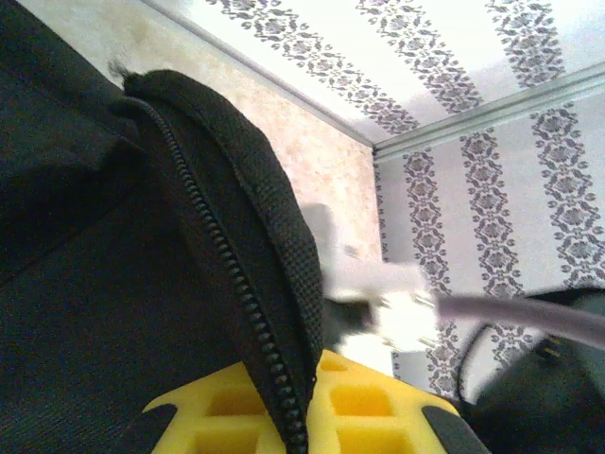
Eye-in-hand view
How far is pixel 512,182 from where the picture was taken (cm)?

72.5 centimeters or so.

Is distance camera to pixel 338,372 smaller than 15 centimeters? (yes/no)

yes

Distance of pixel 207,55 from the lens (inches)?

Its depth is about 19.9 inches.

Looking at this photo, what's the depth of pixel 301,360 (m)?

Close to 0.065 meters.

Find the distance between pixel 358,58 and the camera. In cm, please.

Roughly 59.6 centimeters.

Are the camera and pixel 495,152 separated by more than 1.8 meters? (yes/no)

no

